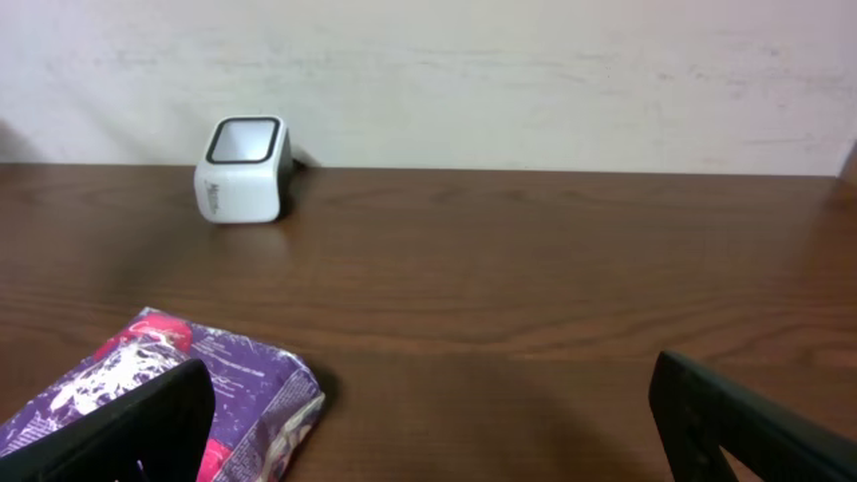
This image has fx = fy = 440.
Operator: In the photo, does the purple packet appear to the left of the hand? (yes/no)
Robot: Yes
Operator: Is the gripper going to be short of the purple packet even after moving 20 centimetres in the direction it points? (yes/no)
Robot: No
